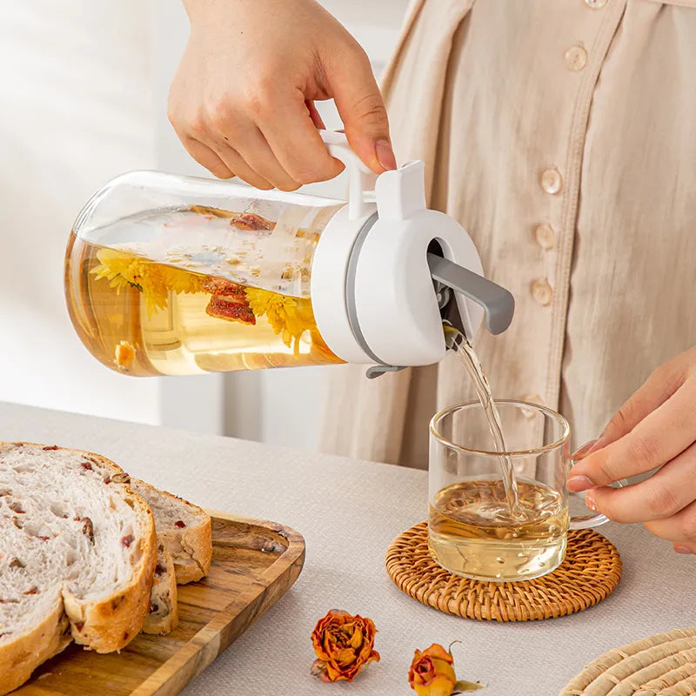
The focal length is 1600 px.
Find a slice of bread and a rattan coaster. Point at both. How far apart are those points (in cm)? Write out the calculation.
Slice of bread: at (180, 531), depth ≈ 86.8 cm
Rattan coaster: at (508, 597), depth ≈ 86.2 cm
Offset across the image ≈ 18.0 cm
Depth offset = 86.8 - 86.2 = 0.6 cm
Straight-line distance = √(offset across the image² + depth offset²) = √(18.0² + 0.6²) = 18.0 cm
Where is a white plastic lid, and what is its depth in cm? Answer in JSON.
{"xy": [387, 269], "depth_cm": 77.3}
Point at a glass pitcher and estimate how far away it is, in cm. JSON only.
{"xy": [271, 274], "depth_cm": 84.4}
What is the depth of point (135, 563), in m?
0.82
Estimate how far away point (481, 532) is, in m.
0.86
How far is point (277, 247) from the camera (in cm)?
85.2
